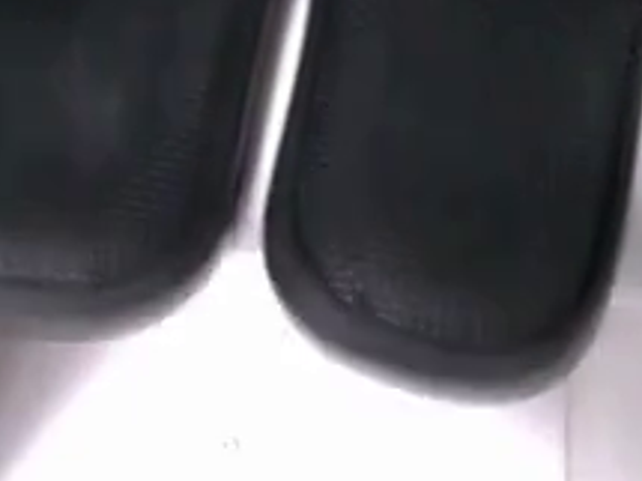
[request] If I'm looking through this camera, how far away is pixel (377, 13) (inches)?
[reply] Somewhere near 7.9 inches.
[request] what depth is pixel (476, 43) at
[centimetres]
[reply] Estimated at 19.8 centimetres.
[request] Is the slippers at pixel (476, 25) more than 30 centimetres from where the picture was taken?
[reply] No.
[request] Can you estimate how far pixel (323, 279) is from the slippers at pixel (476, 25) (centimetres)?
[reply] Estimated: 6.2 centimetres.
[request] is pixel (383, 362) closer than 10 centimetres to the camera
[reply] No.
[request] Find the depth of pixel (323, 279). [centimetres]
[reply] Pixel (323, 279) sits about 18.2 centimetres away.
